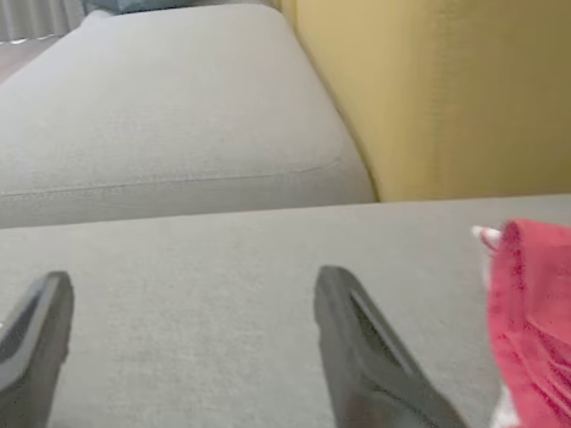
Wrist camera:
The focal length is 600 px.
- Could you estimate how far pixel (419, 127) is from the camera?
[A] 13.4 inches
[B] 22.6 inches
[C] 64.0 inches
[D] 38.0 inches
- [B] 22.6 inches
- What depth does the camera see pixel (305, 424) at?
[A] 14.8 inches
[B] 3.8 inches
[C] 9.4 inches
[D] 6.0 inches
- [C] 9.4 inches
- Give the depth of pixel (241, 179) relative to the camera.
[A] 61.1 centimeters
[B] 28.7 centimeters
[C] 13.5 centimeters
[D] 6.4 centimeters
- [A] 61.1 centimeters
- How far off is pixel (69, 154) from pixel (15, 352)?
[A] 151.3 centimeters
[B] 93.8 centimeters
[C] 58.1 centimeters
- [C] 58.1 centimeters
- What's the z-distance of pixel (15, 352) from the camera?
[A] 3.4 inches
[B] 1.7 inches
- [A] 3.4 inches
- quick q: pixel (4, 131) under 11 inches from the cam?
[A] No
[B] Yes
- [A] No
